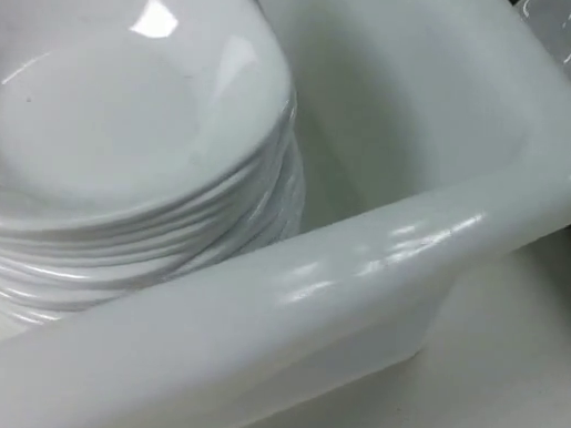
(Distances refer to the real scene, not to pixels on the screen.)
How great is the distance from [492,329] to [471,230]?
0.518 feet

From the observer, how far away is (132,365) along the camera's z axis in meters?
0.26

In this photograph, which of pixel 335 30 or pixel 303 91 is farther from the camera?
pixel 303 91

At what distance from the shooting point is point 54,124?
35.9 centimetres

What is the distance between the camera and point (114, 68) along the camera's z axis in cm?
37.3

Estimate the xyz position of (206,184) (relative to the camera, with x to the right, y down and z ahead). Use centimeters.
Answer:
(-2.4, -0.9, 31.9)

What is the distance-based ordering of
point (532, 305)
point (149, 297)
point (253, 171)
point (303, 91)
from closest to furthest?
point (149, 297), point (253, 171), point (532, 305), point (303, 91)

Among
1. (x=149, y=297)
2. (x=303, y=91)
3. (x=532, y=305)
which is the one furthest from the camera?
(x=303, y=91)

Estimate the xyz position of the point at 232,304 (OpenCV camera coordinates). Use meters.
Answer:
(-0.014, 0.023, 0.263)

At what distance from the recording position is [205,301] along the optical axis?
0.26 m

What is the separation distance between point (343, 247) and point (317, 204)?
0.19 metres

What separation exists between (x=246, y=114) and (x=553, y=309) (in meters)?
0.17

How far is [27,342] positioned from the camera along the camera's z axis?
0.26 metres

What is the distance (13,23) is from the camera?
0.37 metres

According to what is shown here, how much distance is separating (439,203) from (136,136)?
0.404ft

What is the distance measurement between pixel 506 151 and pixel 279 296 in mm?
100

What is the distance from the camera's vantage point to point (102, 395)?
0.828 ft

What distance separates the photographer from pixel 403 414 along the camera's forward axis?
1.317 feet

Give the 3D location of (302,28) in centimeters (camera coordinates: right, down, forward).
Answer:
(0.8, -8.9, 47.7)

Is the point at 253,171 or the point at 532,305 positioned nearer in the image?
the point at 253,171

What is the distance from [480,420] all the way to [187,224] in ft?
0.50

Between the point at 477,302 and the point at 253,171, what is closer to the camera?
the point at 253,171

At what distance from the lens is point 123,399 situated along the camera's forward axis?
0.25 meters
